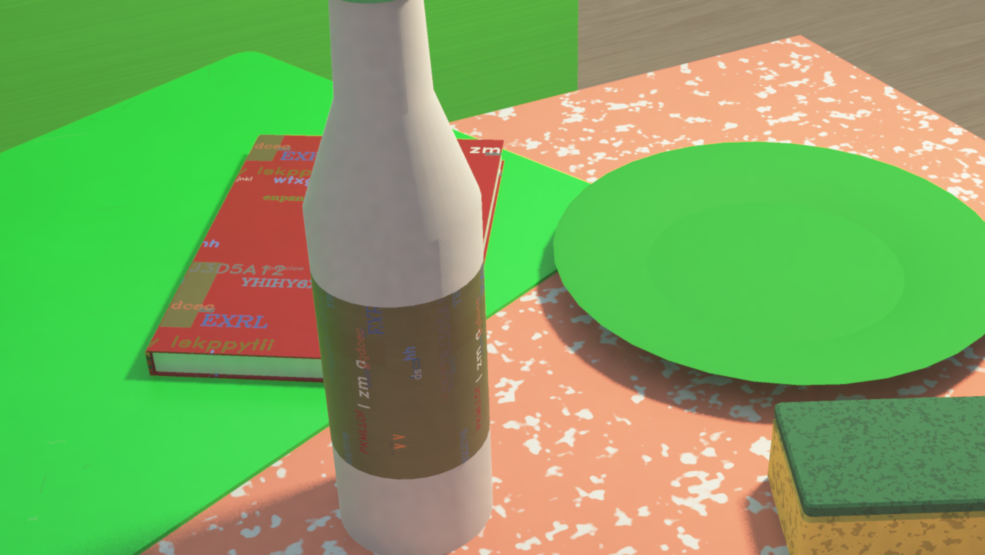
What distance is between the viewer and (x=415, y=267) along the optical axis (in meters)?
0.433

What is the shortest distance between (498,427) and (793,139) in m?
0.301

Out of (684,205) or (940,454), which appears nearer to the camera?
(940,454)

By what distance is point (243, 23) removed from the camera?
105.5cm

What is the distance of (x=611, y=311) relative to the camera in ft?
1.986

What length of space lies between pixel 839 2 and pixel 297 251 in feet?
7.195

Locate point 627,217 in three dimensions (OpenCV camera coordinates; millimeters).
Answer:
(68, -30, 680)

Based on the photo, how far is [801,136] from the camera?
77.3cm

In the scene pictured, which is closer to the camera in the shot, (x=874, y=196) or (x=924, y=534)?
(x=924, y=534)

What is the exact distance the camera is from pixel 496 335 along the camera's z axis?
0.620 meters

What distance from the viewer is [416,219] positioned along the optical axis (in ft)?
1.400

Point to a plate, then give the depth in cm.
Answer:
(777, 263), 65.2 cm

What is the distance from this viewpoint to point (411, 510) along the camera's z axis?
0.490 metres

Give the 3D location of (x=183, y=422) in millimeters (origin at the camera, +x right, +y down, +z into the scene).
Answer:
(-131, 61, 571)

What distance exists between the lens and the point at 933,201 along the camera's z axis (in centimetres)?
67.7

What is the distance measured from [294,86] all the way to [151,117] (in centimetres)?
9.0

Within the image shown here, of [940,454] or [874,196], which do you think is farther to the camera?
[874,196]

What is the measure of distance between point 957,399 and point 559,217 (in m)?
0.248
